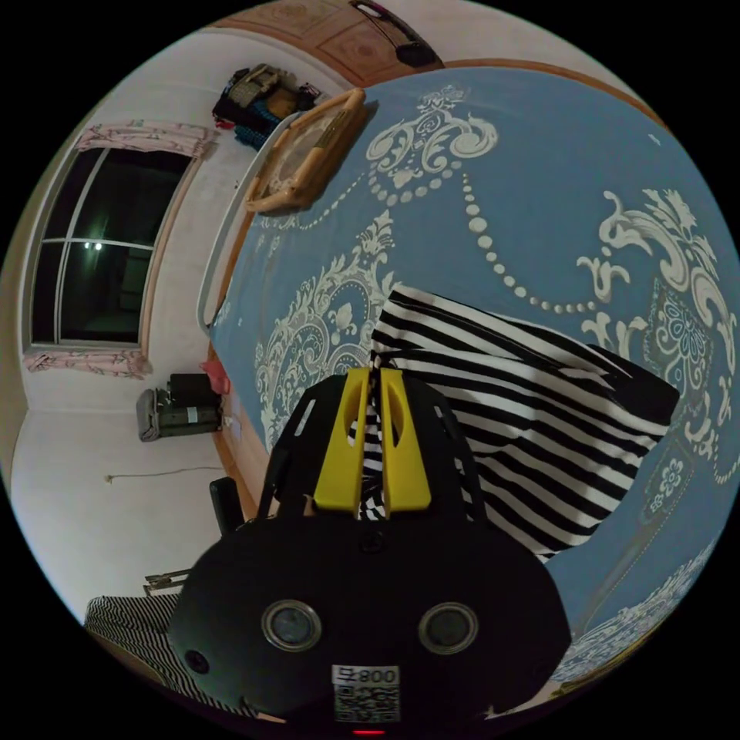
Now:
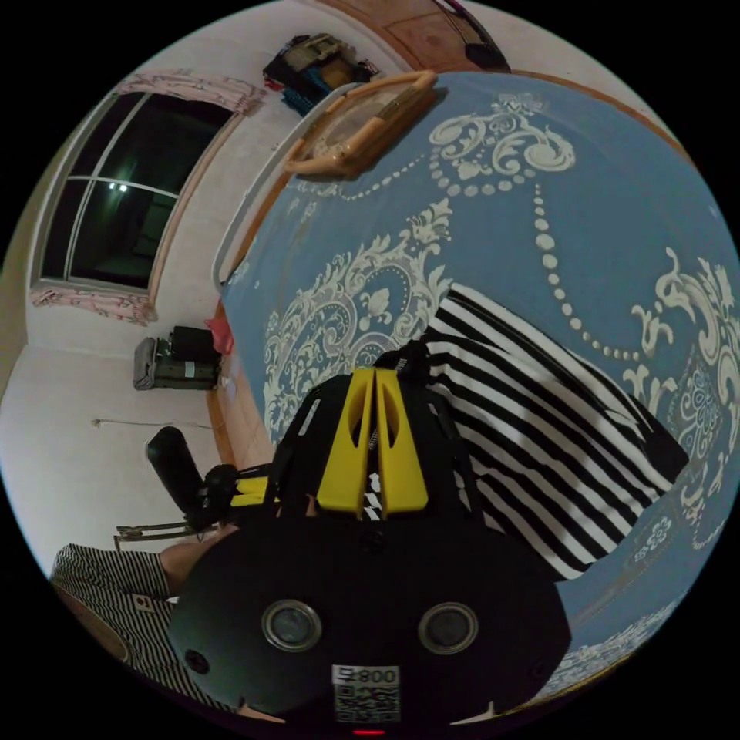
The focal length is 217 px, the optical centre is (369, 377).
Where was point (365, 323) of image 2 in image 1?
[336, 337]
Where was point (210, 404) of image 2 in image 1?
[218, 445]
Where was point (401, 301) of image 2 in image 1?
[363, 311]
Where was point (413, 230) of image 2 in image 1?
[363, 245]
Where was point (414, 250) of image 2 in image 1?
[366, 263]
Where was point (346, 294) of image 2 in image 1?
[316, 315]
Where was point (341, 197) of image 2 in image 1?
[300, 228]
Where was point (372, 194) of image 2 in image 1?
[324, 219]
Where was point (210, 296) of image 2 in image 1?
[199, 340]
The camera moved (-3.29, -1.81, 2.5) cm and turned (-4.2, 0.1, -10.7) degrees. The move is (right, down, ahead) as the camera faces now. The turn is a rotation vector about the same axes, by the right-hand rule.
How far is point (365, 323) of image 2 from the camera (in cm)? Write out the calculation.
Same point in image 1: (336, 337)
Lens distortion: small
Without the rotation = (336, 337) rotated by (4.2, -0.1, 10.7) degrees = (345, 315)
Disparity in x = 345 - 365 = -20 px
Pixels from centre = 345 - 369 = -24 px
Depth = (focal length * move right - pixels from centre * move ahead) / disparity = (217 * (-3.29) - (-24) * 2.5) / (-20) = (-713.93 - (-60)) / (-20) = -653.93 / (-20) = 32.7 cm
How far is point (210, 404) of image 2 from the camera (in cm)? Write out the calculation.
Same point in image 1: (218, 445)
Lens distortion: too large to triangulate
Estimated depth ≈ 278.0 cm
